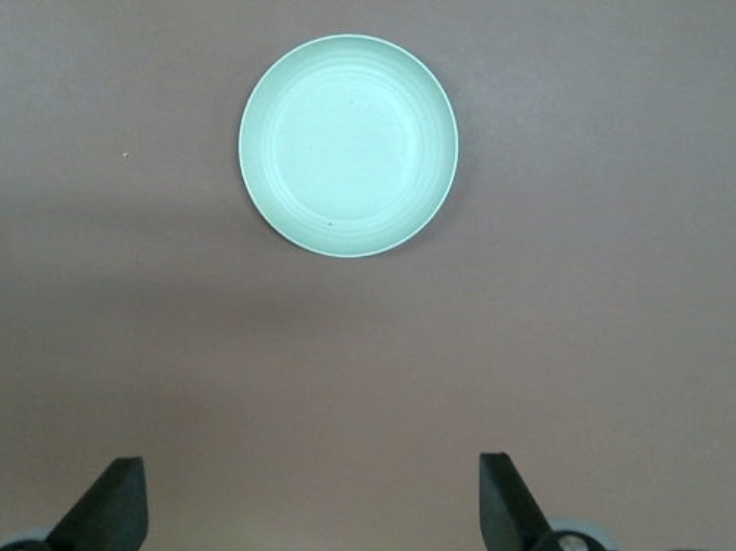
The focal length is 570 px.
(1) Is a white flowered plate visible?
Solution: no
(2) Can you see a pale green plate?
Solution: yes
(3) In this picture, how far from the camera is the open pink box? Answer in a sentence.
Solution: I'd need a view that shows the open pink box, and this one doesn't.
